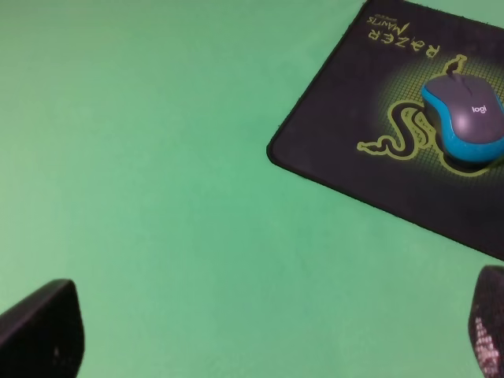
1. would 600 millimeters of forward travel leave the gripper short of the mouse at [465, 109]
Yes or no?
no
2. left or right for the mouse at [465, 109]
Relative to the gripper, the mouse at [465, 109] is on the right.
